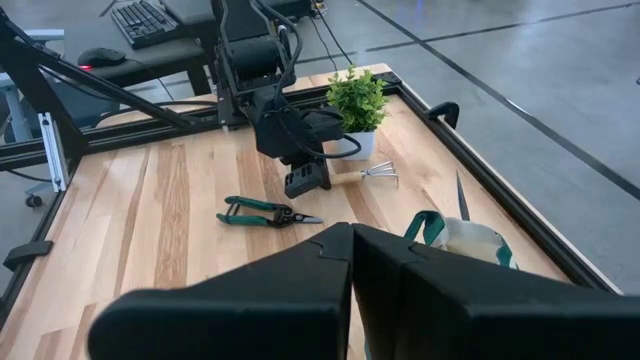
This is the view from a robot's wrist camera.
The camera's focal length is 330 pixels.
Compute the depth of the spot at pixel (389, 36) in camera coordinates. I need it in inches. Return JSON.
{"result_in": 132.9}
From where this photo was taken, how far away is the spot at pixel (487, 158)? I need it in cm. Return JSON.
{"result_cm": 192.4}
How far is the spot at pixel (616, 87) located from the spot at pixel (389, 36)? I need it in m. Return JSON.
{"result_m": 1.953}
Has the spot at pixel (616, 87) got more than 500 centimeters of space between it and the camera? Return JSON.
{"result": false}
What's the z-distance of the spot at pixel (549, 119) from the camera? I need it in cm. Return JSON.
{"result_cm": 218.4}
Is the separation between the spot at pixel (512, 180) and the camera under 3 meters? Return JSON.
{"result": true}
